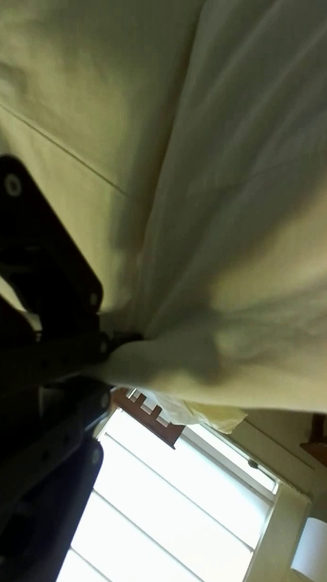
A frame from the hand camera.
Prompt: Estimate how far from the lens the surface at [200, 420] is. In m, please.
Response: 1.34 m

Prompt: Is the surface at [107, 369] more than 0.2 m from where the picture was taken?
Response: nope

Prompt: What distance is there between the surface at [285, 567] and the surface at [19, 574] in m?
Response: 2.12 m

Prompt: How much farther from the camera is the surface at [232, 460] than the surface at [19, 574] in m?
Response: 1.80 m

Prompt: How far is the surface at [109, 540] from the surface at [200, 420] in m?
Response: 0.94 m

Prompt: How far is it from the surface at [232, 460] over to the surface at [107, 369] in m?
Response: 2.01 m

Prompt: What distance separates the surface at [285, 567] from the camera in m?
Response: 1.66 m

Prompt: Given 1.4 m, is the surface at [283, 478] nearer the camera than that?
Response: nope

